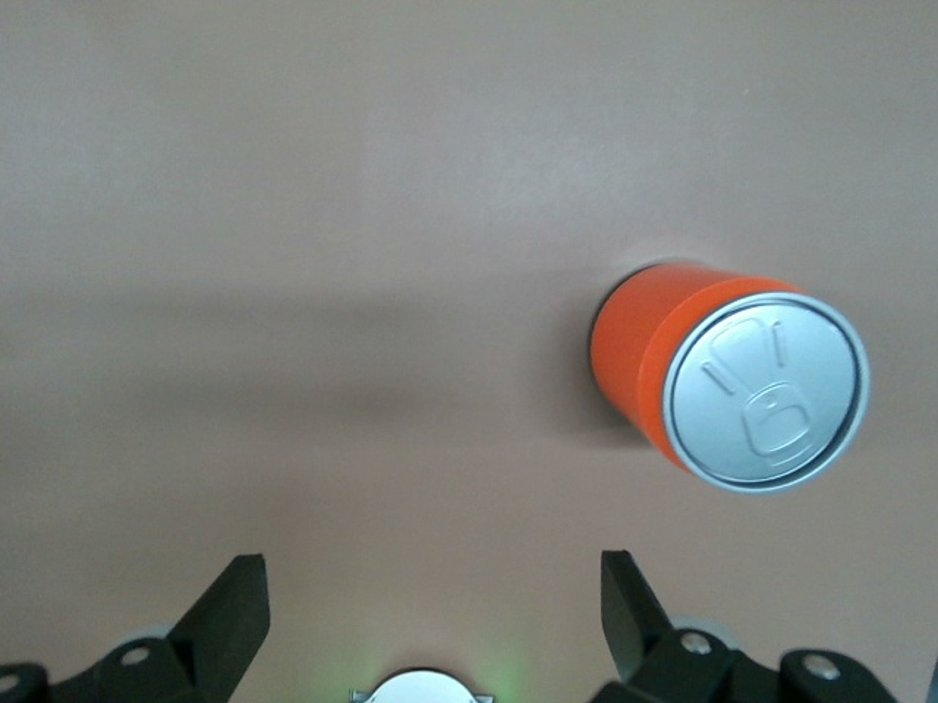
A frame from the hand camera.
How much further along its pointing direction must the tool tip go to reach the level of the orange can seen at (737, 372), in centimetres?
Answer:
26.9 centimetres
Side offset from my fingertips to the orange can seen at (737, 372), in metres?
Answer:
Right 0.216 metres
